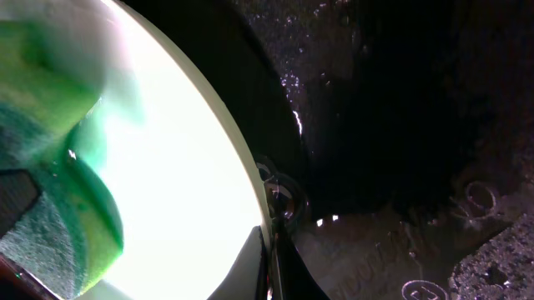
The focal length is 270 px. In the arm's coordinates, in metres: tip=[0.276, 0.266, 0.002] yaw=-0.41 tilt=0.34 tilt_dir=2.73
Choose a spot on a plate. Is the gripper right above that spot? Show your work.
Plate: at (184, 158)
Going straight down, the gripper lands at: (272, 231)
Offset right in the image ≈ -0.034 m
Offset up in the image ≈ 0.026 m
Image right, in the arm's axes = (cos(yaw), sin(yaw)) = (cos(-0.41), sin(-0.41)) = (0.917, -0.399)
Image up, in the arm's axes = (-sin(yaw), cos(yaw)) = (0.399, 0.917)
Move = offset right * image right + offset up * image up = -0.034 * (0.917, -0.399) + 0.026 * (0.399, 0.917) = (-0.021, 0.037) m
Target = tip + move = (0.276, 0.266) + (-0.021, 0.037) = (0.255, 0.303) m
Length of the move = sqrt((-0.021)^2 + 0.037^2) = 0.043 m
Lined up (within 0.02 m)? 0.043 >= 0.02, so no
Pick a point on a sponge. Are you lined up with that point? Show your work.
Sponge: at (50, 207)
Going straight down, the gripper lands at: (272, 231)
Offset right in the image ≈ -0.101 m
Offset up in the image ≈ -0.005 m (measured parallel to the ground, though from here the point appears above the landing spot)
Image right, in the arm's axes = (cos(yaw), sin(yaw)) = (cos(-0.41), sin(-0.41)) = (0.917, -0.399)
Image up, in the arm's axes = (-sin(yaw), cos(yaw)) = (0.399, 0.917)
Move = offset right * image right + offset up * image up = -0.101 * (0.917, -0.399) + (-0.005) * (0.399, 0.917) = (-0.095, 0.036) m
Target = tip + move = (0.276, 0.266) + (-0.095, 0.036) = (0.181, 0.302) m
Length of the move = sqrt((-0.095)^2 + 0.036^2) = 0.102 m
Lined up (within 0.02 m)? 0.102 >= 0.02, so no
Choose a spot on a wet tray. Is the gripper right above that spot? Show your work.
Wet tray: at (400, 125)
Going straight down, the gripper lands at: (272, 231)
Offset right in the image ≈ 0.037 m
Offset up in the image ≈ 0.046 m
Image right, in the arm's axes = (cos(yaw), sin(yaw)) = (cos(-0.41), sin(-0.41)) = (0.917, -0.399)
Image up, in the arm's axes = (-sin(yaw), cos(yaw)) = (0.399, 0.917)
Move = offset right * image right + offset up * image up = 0.037 * (0.917, -0.399) + 0.046 * (0.399, 0.917) = (0.052, 0.027) m
Target = tip + move = (0.276, 0.266) + (0.052, 0.027) = (0.328, 0.293) m
Length of the move = sqrt(0.052^2 + 0.027^2) = 0.059 m
Lined up (within 0.02 m)? 0.059 >= 0.02, so no
